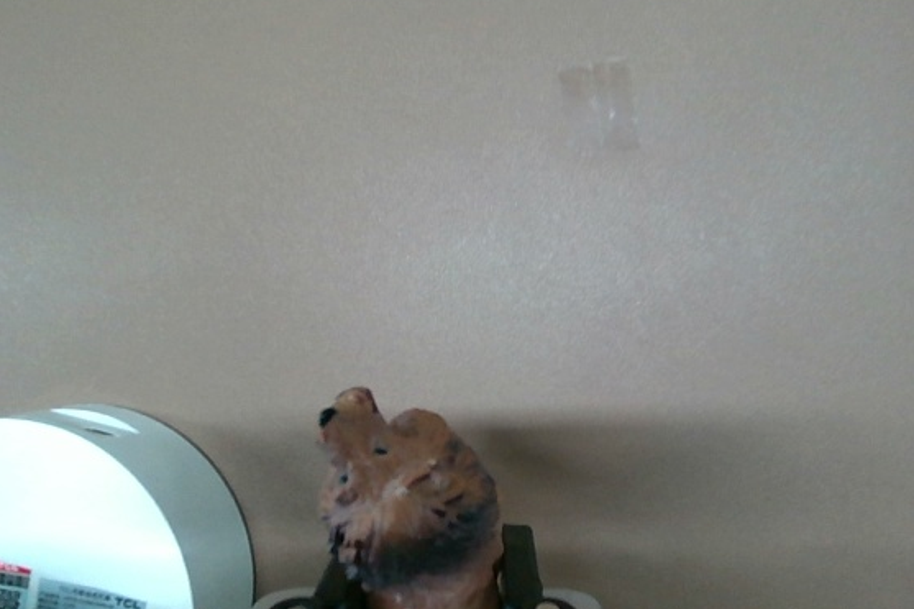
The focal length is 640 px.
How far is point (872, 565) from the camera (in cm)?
19.2
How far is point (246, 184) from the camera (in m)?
0.21
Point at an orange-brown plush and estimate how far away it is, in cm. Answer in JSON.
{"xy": [411, 512], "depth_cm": 12.1}
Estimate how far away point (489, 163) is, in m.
0.21
